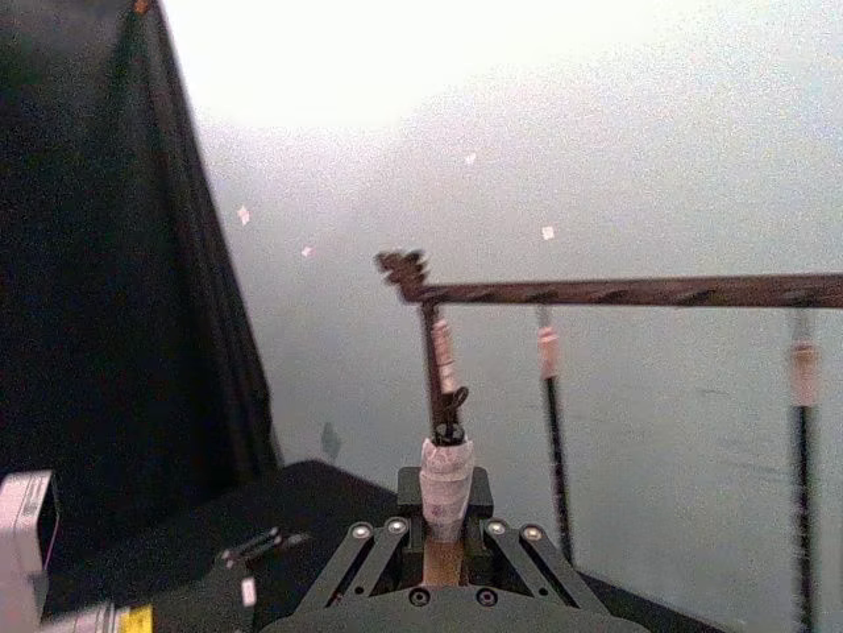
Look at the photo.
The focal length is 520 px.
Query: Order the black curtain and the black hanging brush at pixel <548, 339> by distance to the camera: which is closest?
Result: I'd say the black hanging brush.
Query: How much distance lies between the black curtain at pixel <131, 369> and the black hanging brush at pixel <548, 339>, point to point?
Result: It comes to 33.8 in.
